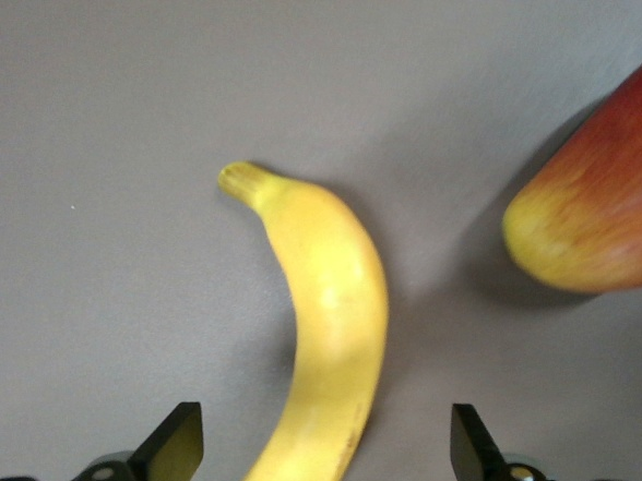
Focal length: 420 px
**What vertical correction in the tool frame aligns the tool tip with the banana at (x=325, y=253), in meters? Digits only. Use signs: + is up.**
0.067

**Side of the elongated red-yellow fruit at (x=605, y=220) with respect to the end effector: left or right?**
right

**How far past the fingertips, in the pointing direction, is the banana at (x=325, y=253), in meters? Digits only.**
0.007

